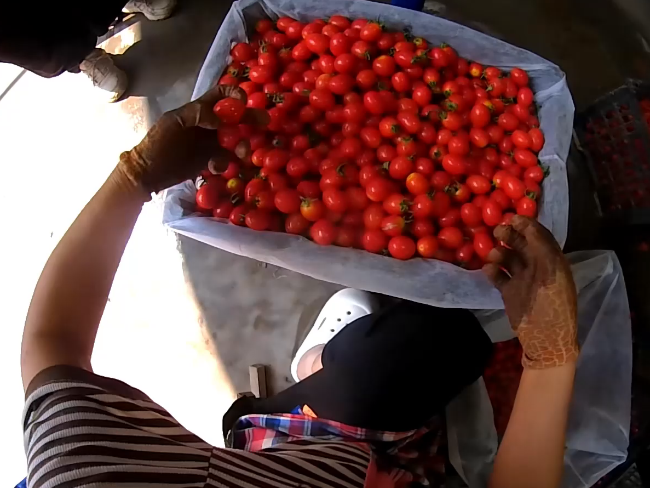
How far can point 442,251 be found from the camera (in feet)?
1.256

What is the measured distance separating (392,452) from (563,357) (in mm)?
257

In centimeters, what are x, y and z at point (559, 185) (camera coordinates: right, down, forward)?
(28.6, -7.9, 33.7)

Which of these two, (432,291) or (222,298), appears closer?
(432,291)

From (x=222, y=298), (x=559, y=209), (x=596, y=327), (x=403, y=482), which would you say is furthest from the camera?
(x=222, y=298)

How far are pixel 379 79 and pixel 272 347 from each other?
22.71 inches

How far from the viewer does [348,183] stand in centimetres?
37.6

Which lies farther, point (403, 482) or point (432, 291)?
point (432, 291)

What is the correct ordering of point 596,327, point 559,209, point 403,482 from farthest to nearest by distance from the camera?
point 596,327
point 559,209
point 403,482

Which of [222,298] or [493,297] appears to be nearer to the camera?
[493,297]

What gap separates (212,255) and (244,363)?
0.256 meters

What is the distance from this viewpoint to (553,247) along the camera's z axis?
0.789 feet

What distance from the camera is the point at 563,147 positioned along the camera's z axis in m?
0.340

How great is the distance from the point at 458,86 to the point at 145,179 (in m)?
0.392

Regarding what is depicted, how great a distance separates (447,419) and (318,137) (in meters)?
0.451

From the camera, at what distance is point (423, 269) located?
13.95 inches

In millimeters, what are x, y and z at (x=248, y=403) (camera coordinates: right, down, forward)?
(-118, 233, 451)

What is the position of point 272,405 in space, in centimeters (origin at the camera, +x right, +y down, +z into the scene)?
(-8.1, 23.6, 45.2)

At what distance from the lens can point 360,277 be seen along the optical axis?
354 mm

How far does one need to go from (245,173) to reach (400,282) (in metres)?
0.224

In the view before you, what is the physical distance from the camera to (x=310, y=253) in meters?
0.358

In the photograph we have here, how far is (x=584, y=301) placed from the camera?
471mm

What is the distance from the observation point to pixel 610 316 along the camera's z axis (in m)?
0.432
